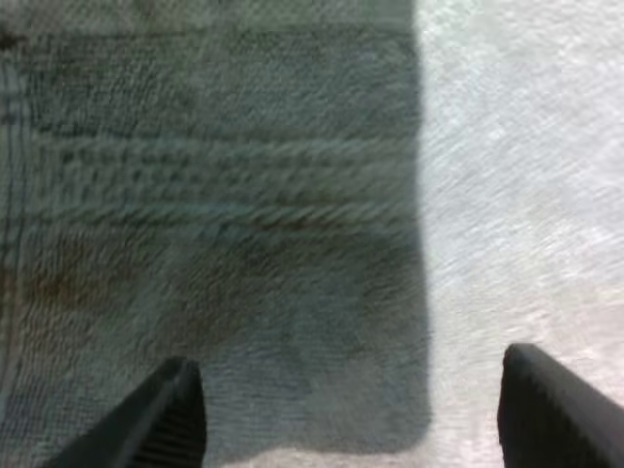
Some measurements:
Depth of pixel [547, 302] minus depth of pixel [6, 193]?
Pixel [547, 302] is more remote from the camera than pixel [6, 193] by 0.034 meters.
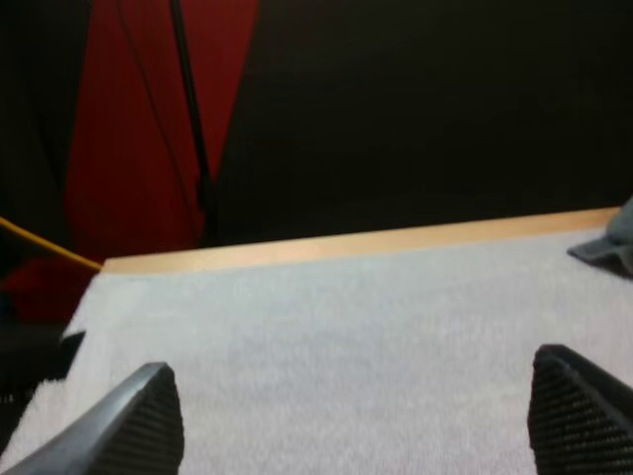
Depth of pixel [359, 290] minus depth of pixel [594, 446]?
Pixel [359, 290] is more remote from the camera than pixel [594, 446] by 0.530 meters.
